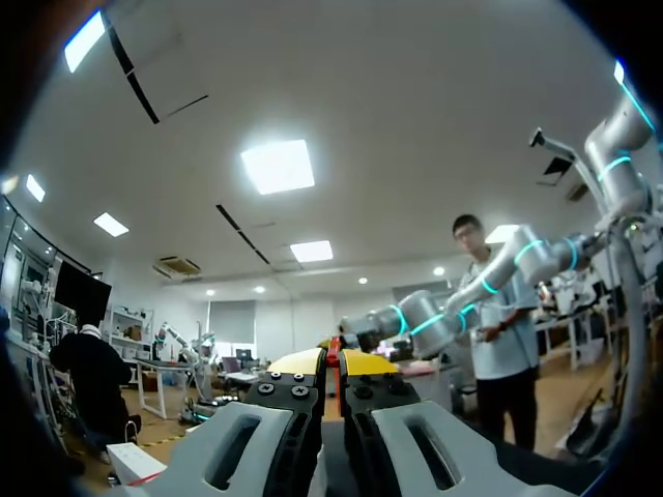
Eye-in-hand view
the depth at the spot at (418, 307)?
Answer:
617 mm
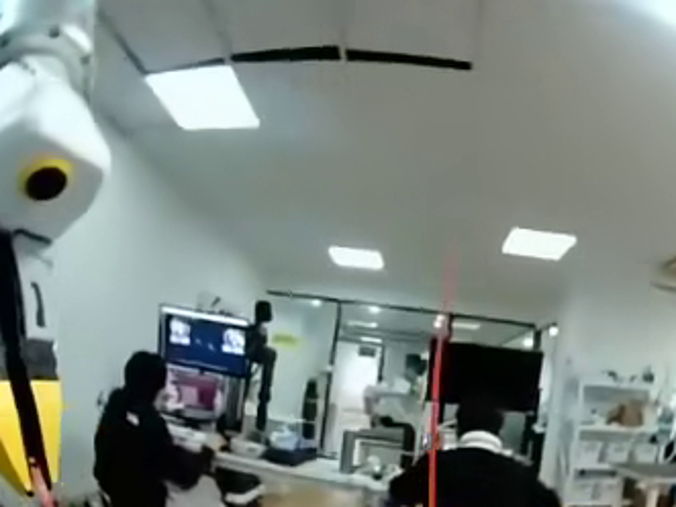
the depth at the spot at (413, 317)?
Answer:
4790 mm
